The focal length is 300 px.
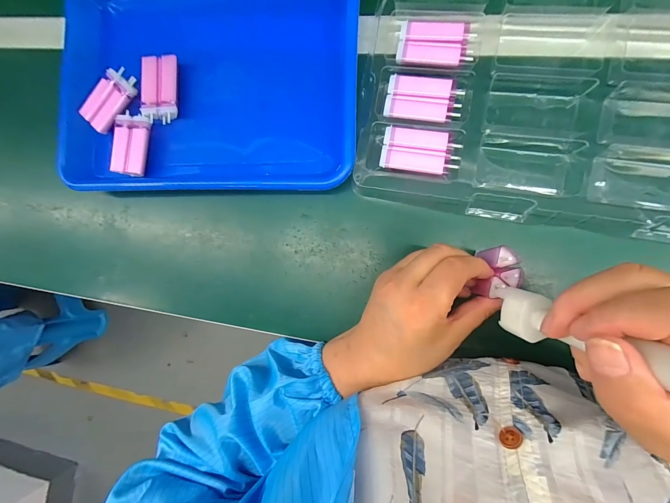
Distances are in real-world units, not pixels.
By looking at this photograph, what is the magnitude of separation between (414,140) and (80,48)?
1.301 ft

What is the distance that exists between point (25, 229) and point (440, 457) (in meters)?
0.499

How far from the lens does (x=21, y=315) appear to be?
39.02 inches

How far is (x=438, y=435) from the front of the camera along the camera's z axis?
0.181 m

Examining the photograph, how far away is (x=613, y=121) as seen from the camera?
0.877 ft

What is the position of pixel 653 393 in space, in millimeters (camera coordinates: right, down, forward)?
(123, 55, 117)

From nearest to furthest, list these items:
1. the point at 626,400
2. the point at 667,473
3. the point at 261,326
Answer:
the point at 626,400
the point at 667,473
the point at 261,326

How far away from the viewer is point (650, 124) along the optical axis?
263mm

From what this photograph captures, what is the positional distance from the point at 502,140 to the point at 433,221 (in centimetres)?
9.8

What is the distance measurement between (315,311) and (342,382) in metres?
0.081

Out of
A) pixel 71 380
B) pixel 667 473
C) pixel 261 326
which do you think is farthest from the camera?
pixel 71 380

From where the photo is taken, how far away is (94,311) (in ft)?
4.174

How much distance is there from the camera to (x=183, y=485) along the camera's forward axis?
0.803ft

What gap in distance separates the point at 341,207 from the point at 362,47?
0.547 feet

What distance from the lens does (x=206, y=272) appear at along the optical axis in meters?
0.332

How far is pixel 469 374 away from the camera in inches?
8.76

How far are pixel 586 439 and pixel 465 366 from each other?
7.8 centimetres

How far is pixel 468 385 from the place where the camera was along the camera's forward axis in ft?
0.706

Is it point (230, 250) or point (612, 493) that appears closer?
point (612, 493)

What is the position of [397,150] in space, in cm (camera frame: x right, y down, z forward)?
(5.8, -9.4, 28.0)

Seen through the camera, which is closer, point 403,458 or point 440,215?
point 403,458

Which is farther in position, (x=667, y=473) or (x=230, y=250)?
(x=230, y=250)

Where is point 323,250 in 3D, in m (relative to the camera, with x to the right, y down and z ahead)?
(-0.012, -0.001, 0.312)
